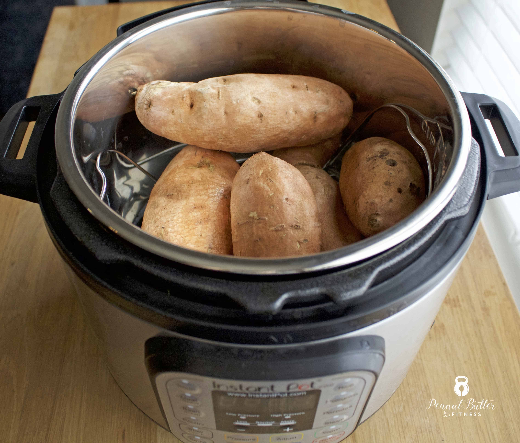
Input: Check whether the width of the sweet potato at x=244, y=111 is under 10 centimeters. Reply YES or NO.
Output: YES
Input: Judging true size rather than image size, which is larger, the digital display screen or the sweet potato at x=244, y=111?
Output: The sweet potato
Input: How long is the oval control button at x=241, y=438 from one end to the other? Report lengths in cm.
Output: 2.1 centimeters
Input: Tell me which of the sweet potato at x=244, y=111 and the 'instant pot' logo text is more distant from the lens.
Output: The sweet potato
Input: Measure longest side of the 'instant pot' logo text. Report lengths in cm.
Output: 5.4 centimeters
